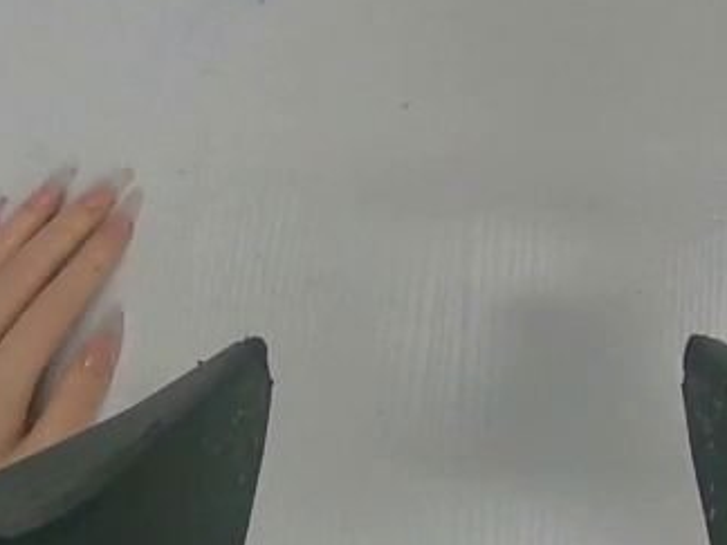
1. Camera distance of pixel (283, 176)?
The depth is 36.7 cm.
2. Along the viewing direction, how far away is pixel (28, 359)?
Somewhere near 36.5 cm.
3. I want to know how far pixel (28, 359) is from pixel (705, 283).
26.6 cm
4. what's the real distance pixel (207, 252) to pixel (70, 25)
Looks like 11.7 cm.
